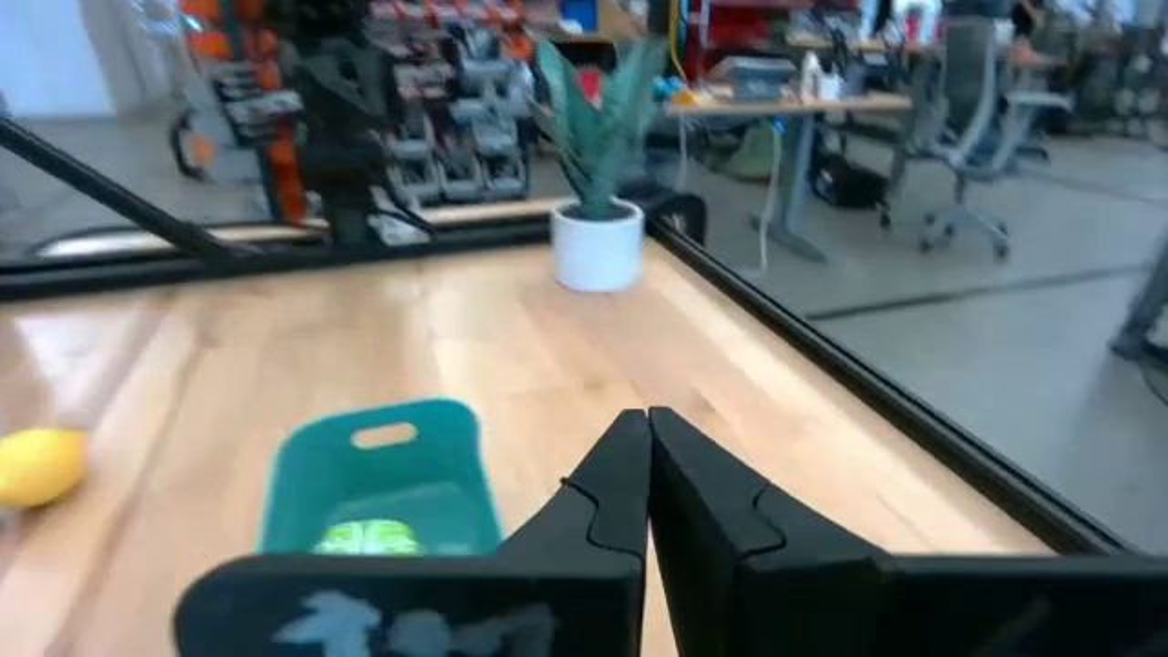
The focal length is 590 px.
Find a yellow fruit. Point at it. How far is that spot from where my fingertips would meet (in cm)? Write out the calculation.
Where the fingertips would meet: at (643, 429), depth ≈ 10.9 cm
Yellow fruit: at (42, 453), depth ≈ 31.3 cm
Forward = object depth - fingertip depth = 31.3 - 10.9 = 20.4 cm
Right of the fingertips ≈ -30.3 cm
Down from the fingertips ≈ 4.9 cm
Straight-line distance = sqrt(forward^2 + right^2 + down^2) = sqrt(20.4^2 + (-30.3)^2 + 4.9^2) = 36.9 cm
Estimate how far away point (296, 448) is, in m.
0.304
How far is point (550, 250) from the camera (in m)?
0.680
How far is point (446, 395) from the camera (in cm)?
42.4
